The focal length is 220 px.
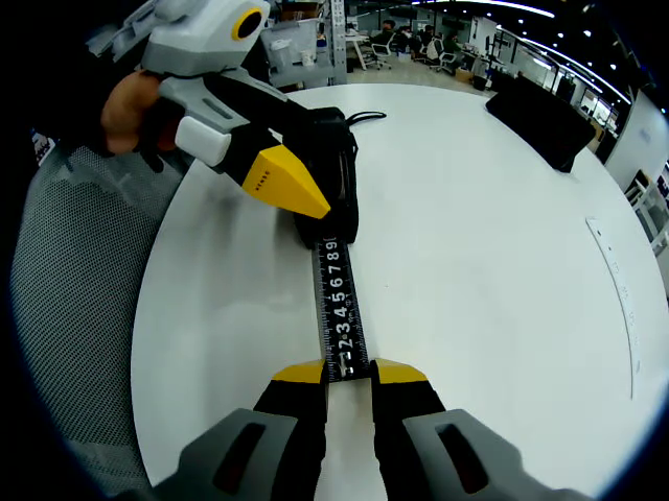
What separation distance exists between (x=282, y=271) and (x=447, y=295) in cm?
12.1

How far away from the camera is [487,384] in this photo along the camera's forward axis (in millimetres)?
107

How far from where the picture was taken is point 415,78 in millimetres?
2574

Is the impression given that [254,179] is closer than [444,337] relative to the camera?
Yes

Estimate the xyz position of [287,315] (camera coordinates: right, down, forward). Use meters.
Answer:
(-0.037, 0.040, 0.143)

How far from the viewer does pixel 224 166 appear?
101 millimetres

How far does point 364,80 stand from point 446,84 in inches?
56.45

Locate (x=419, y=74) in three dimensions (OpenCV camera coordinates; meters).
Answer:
(1.342, -3.217, 2.749)

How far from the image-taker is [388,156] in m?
0.23

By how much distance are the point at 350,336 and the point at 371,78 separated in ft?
11.97

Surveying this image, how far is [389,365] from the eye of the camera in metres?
0.10

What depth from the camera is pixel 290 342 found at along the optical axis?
134 millimetres

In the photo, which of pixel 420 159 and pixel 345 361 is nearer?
pixel 345 361

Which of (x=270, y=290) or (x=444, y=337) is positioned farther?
(x=270, y=290)

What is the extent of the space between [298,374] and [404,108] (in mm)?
395

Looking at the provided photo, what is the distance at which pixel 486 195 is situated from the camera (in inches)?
7.52

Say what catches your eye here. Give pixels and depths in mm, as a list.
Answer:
- blade [337,296]: 133 mm

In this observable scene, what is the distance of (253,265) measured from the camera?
165 millimetres
